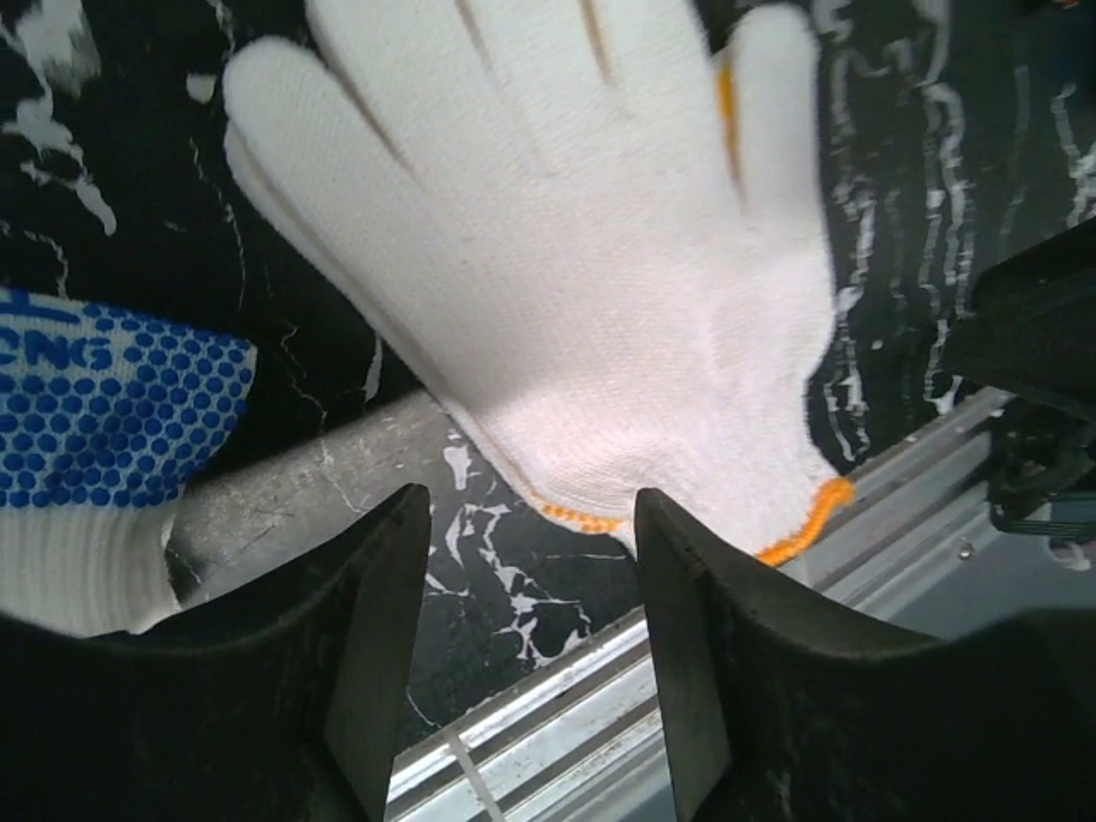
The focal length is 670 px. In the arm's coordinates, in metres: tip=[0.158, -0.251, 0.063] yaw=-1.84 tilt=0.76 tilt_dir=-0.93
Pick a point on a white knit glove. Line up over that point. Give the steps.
White knit glove: pixel (500, 172)
Where the gripper would land: (444, 438)
Error right in the image ≈ 0.011 m
Error up in the image ≈ 0.070 m
Image right, in the arm's axes = (cos(yaw), sin(yaw)) = (cos(-1.84), sin(-1.84)) = (-0.266, -0.964)
Image up, in the arm's axes = (-sin(yaw), cos(yaw)) = (0.964, -0.266)
Move = error right · image right + error up · image up = 0.011 · (-0.266, -0.964) + 0.070 · (0.964, -0.266) = (0.065, -0.029) m
Target = tip + move = (0.158, -0.251) + (0.065, -0.029) = (0.223, -0.280) m
Distance to move = √(0.065² + (-0.029)²) = 0.071 m
Already lined up (within 0.02 m)? 0.071 ≥ 0.02, so no
